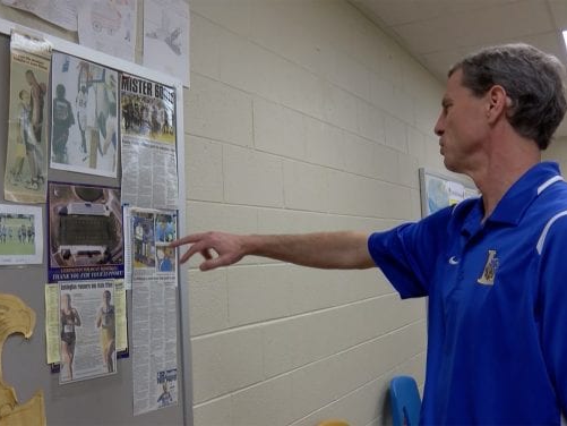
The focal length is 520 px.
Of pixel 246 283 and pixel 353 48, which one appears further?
pixel 353 48

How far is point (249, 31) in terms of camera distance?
6.24ft

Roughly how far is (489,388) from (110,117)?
107cm

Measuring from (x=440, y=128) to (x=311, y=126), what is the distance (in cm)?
99

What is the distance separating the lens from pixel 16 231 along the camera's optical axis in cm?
109

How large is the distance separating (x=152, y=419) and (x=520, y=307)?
95 centimetres

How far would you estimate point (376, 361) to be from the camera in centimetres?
268

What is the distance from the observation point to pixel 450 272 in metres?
1.21

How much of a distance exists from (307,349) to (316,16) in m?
1.48

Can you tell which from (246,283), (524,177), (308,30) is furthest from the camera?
(308,30)

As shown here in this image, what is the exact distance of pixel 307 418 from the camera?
2.06 meters

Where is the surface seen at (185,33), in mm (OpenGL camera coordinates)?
(-305, 555, -1591)

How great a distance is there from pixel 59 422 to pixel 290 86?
1501 mm

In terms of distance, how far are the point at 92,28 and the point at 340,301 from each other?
158 centimetres

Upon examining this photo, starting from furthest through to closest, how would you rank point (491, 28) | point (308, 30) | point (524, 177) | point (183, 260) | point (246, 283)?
point (491, 28) > point (308, 30) > point (246, 283) > point (183, 260) > point (524, 177)

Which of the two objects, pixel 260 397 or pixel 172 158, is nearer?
pixel 172 158

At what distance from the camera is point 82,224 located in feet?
4.03

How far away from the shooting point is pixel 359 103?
274 cm

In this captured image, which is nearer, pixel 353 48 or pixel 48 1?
pixel 48 1

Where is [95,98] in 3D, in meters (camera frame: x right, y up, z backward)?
(-0.47, 0.29, -1.28)

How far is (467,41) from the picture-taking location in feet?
11.4

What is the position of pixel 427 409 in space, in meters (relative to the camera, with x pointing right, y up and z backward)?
(0.31, -0.43, -1.15)

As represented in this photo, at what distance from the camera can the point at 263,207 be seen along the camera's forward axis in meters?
1.90
